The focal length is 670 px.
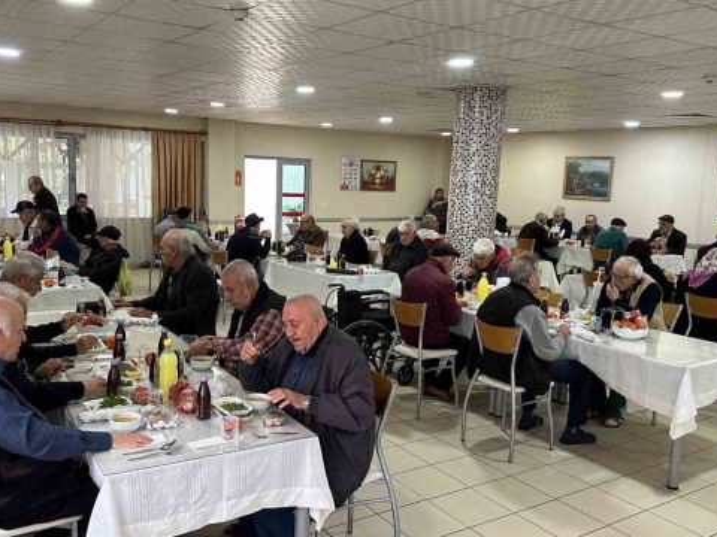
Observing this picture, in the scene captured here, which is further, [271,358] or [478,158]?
[478,158]

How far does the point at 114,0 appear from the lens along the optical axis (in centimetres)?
400

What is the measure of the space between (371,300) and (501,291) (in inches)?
67.8

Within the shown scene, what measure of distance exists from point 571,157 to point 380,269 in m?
7.53

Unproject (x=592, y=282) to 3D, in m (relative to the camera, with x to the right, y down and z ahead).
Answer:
(2.50, 0.15, 7.34)

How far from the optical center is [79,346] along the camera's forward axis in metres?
3.35

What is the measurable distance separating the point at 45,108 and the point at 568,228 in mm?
8925

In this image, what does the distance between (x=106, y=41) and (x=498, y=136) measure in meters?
4.08

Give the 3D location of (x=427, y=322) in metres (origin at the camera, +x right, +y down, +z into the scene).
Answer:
(0.51, 0.40, 4.99)

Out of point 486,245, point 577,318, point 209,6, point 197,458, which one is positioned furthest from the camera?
point 486,245

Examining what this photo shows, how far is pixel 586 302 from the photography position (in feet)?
24.2

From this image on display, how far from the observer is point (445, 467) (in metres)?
4.11

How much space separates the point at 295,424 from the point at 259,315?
1026mm

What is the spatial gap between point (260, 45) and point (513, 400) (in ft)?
10.8

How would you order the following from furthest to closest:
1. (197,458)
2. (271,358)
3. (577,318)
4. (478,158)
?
(478,158) → (577,318) → (271,358) → (197,458)

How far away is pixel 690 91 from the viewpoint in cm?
740

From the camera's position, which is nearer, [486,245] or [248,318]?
[248,318]

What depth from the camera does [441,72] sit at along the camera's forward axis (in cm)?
637

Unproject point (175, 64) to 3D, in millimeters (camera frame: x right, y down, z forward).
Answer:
(-1730, -1927, 6198)

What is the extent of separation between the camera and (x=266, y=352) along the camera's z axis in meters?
3.04

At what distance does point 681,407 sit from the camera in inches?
151

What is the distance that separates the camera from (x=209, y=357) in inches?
130

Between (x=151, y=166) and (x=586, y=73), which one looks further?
(x=151, y=166)
